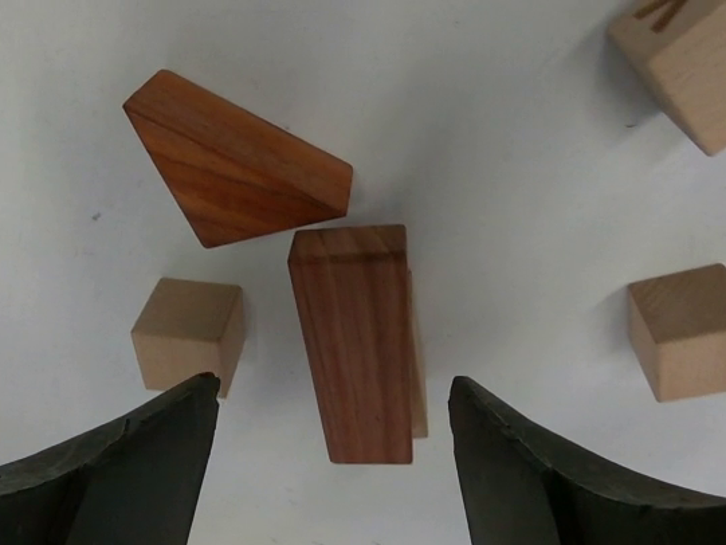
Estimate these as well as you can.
the reddish-brown oblong wooden block @ (349, 271) grasp width (centimeters) = 3.0
the reddish-brown oblong wooden block @ (349, 271) observed depth (centimeters) = 13.0
depth of the pale wooden box @ (698, 53) (centimeters) = 10.6
